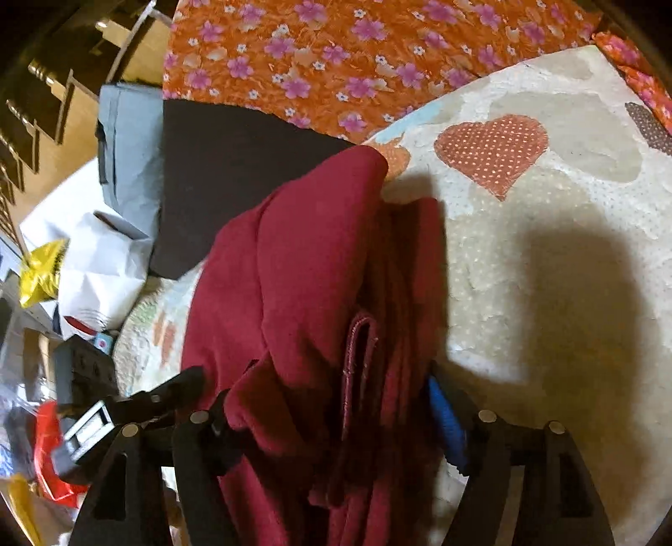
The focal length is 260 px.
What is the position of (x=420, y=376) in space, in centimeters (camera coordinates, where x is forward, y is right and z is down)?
(10.1, 3.5, 3.3)

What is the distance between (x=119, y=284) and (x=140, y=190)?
0.328 m

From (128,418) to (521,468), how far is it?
18.6 centimetres

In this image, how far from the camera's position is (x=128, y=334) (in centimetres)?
59.6

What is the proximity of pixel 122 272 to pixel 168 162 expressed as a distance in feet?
1.427

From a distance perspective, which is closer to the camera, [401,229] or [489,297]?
[489,297]

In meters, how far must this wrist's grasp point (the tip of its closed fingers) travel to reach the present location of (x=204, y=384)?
0.086

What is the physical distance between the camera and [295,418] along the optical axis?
89mm

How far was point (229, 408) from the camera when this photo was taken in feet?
0.250

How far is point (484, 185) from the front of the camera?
0.117 m

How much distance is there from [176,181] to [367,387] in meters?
0.461

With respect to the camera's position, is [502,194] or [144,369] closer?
[502,194]

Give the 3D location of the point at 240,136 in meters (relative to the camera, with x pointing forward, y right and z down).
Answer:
(0.289, -0.132, -0.220)

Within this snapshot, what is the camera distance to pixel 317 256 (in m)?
0.106

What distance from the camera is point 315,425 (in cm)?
8.9

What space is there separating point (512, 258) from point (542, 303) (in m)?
0.025

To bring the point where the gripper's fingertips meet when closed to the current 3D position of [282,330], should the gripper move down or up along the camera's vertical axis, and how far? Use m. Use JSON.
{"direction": "up", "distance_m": 0.023}

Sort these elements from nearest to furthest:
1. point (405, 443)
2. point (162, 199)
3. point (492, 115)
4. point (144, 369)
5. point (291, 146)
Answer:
point (405, 443) → point (492, 115) → point (291, 146) → point (162, 199) → point (144, 369)

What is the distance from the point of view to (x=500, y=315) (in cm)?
9.4

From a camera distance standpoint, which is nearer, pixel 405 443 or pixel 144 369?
pixel 405 443

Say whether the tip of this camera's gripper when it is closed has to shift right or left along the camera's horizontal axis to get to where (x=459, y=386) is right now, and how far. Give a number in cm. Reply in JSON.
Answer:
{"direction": "right", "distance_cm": 5.0}

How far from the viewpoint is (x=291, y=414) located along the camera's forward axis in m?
0.089

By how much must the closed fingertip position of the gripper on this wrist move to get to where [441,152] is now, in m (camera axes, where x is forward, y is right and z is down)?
(0.018, 0.070, -0.135)

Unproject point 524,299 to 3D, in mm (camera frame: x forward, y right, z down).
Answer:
(88, 79, 1)

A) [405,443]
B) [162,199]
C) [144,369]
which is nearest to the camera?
[405,443]

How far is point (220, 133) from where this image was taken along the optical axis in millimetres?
282
